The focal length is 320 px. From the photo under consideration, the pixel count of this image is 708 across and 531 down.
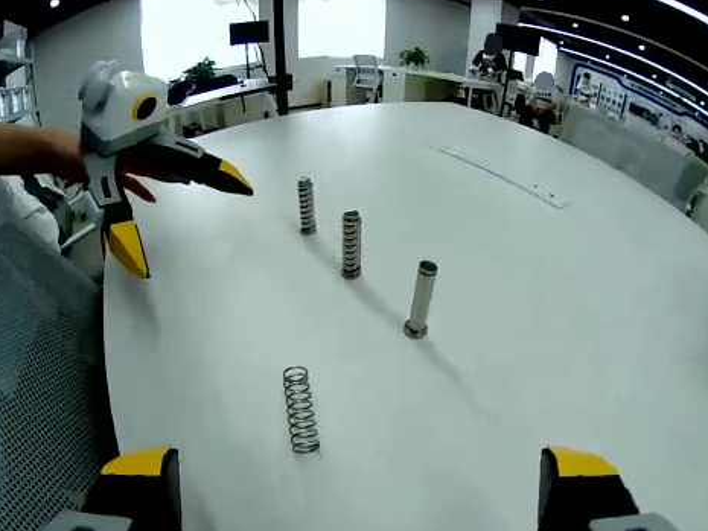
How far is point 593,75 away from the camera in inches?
165.96

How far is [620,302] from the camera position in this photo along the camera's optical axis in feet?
0.821

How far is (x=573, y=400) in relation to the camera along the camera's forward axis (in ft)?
0.560

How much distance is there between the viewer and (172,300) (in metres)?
0.248

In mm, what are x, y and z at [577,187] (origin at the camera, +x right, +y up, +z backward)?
(426, 164, -500)

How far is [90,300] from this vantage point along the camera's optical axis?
25.1 centimetres

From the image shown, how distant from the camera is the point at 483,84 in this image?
9.914ft

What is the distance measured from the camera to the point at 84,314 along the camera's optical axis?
0.235 metres

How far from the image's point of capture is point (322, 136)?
63.7 centimetres

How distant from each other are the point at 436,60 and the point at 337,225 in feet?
19.771

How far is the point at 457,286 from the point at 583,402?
142 millimetres

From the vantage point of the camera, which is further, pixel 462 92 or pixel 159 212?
pixel 462 92

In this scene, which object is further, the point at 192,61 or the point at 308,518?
the point at 192,61

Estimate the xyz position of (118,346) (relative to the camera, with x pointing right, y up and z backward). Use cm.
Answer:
(-19.5, -5.9, -20.6)

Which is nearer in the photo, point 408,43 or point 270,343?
point 270,343

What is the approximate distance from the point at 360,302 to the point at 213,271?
5.53 inches

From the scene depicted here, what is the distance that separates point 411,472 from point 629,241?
473 millimetres

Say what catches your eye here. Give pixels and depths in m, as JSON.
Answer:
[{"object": "loose spring", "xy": [303, 408], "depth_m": 0.171}, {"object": "bare pin", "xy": [420, 300], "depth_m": 0.202}]
